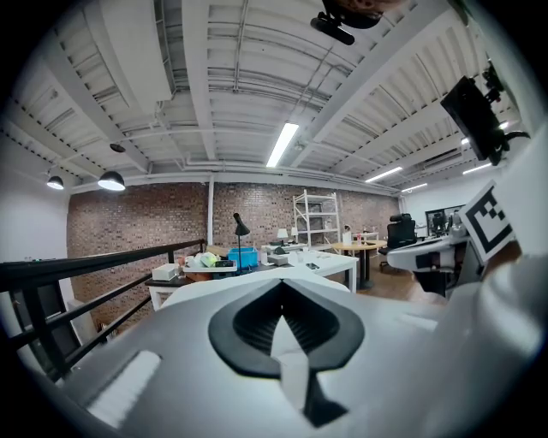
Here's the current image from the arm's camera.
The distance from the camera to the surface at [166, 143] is 187 cm.
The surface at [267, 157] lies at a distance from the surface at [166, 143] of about 232 cm.
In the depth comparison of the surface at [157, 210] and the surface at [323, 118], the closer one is the surface at [323, 118].
